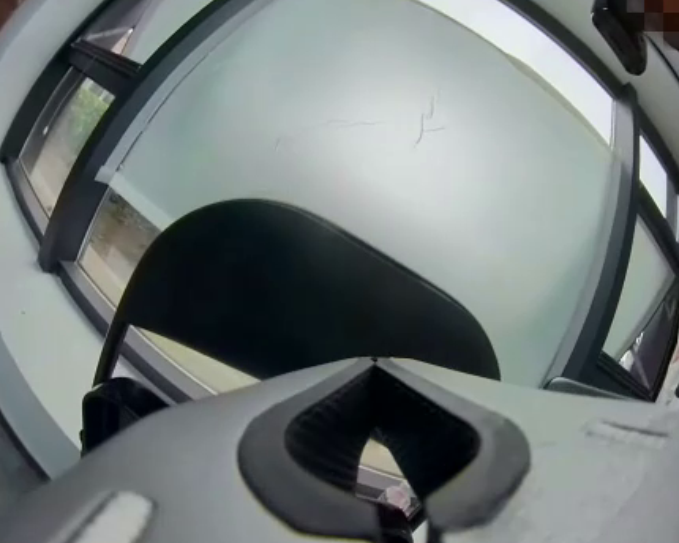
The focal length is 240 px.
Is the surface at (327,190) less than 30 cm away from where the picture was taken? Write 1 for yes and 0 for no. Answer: 0
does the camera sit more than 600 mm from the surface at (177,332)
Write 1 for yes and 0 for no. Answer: 0
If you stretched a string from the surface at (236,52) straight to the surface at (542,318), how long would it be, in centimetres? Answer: 131.3 cm
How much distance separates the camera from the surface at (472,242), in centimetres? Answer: 58.1 cm
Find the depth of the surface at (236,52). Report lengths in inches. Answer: 22.5 in
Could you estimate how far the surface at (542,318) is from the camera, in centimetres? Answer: 58.7 cm
